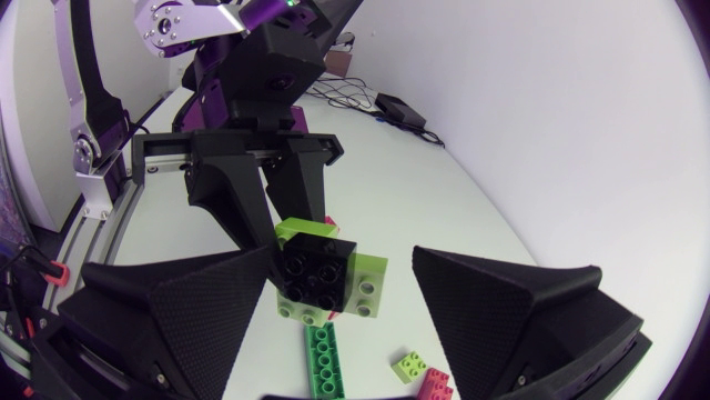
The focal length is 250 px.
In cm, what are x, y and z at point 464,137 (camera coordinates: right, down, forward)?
(43.3, -18.2, 83.9)

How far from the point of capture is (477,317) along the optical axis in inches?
2.37

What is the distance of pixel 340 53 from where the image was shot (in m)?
1.96

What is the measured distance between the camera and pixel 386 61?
1.42 metres

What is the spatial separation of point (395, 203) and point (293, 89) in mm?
417

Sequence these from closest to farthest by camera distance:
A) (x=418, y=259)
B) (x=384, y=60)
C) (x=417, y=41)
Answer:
(x=418, y=259) < (x=417, y=41) < (x=384, y=60)

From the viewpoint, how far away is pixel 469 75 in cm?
80.1

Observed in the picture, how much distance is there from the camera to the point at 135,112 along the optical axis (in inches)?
61.33

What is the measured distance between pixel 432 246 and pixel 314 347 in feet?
0.99

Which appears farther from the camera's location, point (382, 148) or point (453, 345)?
point (382, 148)

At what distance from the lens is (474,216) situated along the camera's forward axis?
1.941 feet

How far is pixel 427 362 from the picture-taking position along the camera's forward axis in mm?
262

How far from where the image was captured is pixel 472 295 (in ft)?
0.21

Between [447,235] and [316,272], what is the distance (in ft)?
1.48

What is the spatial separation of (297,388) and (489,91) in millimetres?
919

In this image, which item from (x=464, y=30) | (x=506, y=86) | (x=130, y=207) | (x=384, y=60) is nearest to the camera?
(x=130, y=207)

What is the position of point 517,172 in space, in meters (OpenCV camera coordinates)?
(0.507, -0.043, 0.621)

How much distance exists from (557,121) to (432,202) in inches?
16.93

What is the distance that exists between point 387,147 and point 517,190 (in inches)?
16.49

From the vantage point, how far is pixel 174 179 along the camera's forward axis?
0.38 meters

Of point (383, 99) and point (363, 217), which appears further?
point (383, 99)

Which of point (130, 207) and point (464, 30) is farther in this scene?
point (464, 30)

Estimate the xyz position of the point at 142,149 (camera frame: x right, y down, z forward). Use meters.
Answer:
(-0.105, -0.020, 0.099)
